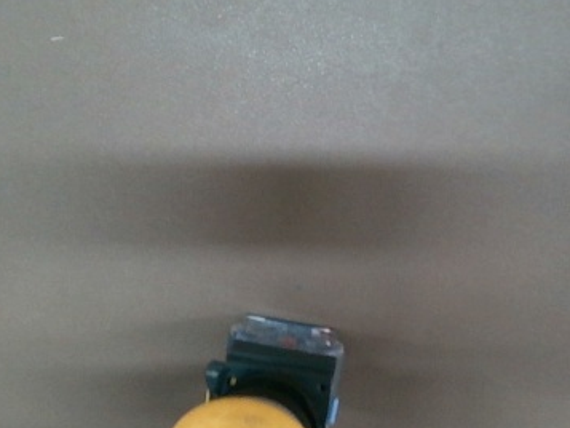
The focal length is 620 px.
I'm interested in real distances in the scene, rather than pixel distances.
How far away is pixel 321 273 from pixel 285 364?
0.04 meters

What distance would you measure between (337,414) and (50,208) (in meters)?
0.12

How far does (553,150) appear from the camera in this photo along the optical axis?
0.649 feet

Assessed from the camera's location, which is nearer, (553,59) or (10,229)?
(553,59)

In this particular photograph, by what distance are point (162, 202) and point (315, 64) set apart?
6.8 centimetres

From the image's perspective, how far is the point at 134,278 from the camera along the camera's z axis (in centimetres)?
21.4

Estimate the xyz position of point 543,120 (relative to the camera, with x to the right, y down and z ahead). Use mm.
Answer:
(84, -30, 197)

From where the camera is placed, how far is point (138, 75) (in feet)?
0.67

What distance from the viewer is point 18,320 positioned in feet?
0.72

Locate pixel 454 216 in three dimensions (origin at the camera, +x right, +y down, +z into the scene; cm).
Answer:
(5.6, 0.1, 20.3)

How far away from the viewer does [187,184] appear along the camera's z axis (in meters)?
0.21

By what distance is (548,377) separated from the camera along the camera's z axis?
0.21 meters

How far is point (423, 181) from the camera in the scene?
0.20 m

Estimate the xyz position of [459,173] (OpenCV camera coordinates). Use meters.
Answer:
(0.057, -0.013, 0.201)

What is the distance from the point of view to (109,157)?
8.18 inches

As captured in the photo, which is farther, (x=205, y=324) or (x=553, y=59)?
(x=205, y=324)

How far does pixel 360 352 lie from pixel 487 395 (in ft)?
0.16

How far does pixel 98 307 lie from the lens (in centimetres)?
21.6

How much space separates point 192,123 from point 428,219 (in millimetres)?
84

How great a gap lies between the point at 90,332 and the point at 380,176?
0.374 feet
